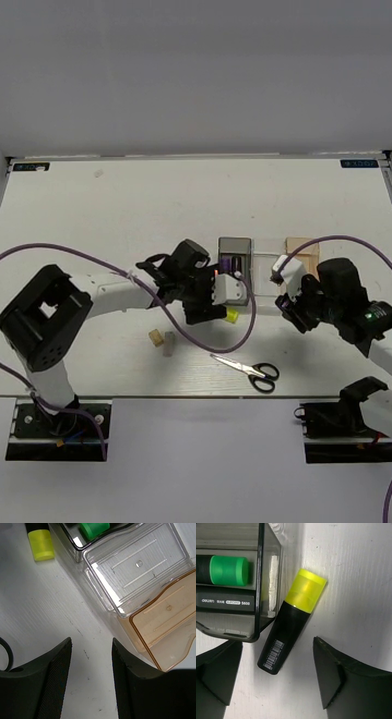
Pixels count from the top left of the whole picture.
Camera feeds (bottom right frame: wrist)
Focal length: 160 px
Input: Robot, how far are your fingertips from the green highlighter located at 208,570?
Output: Approximately 9.0cm
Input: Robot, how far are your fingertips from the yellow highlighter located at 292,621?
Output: Approximately 2.3cm
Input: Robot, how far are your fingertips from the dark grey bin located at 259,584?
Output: Approximately 6.9cm
